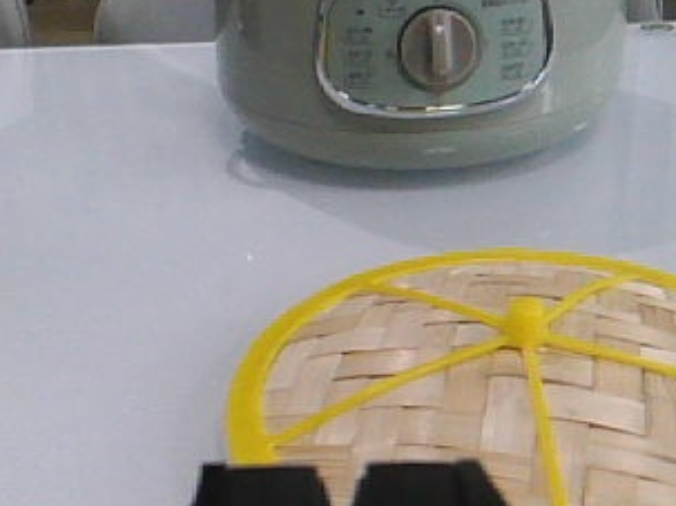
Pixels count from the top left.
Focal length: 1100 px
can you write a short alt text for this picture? a pale green cooker with a dial sits on a white table behind a round woven cover with a yellow frame.
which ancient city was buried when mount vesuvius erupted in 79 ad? pompeii was buried by the eruption, along with nearby herculaneum.
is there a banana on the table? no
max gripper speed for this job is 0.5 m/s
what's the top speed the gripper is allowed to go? the gripper's top speed is 0.5 m/s.
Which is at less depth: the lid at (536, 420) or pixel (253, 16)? lid at (536, 420)
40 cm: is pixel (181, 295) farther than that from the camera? Yes
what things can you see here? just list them green cooker, woven cover with yellow frame, white table, black gripper tips
